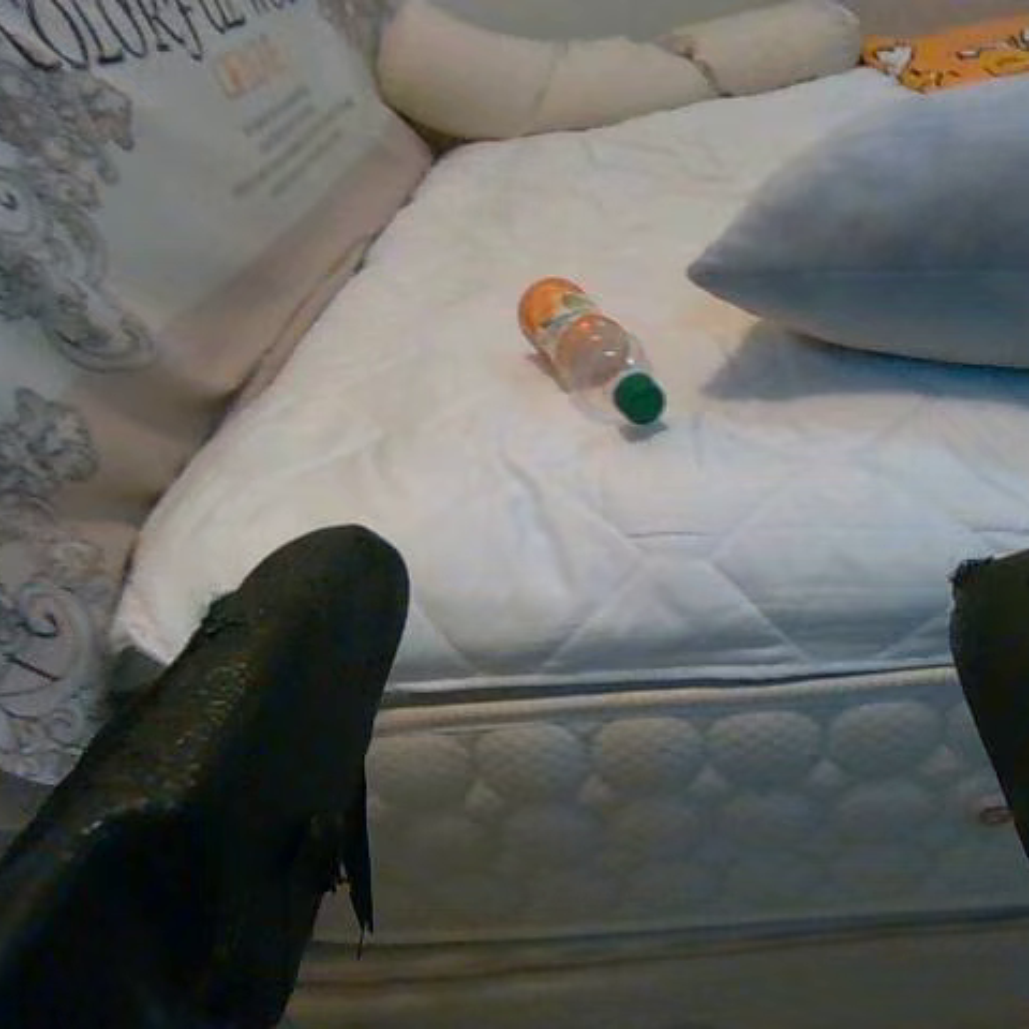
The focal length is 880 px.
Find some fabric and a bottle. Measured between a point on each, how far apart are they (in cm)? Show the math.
Fabric: at (153, 183), depth ≈ 73.5 cm
Bottle: at (594, 359), depth ≈ 60.1 cm
Difference across the image ≈ 41.0 cm
Depth difference = 73.5 - 60.1 = 13.4 cm
Distance = √(difference across the image² + depth difference²) = √(41.0² + 13.4²) = 43.1 cm
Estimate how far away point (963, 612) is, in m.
0.101
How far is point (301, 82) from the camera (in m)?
1.041
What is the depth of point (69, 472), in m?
0.574
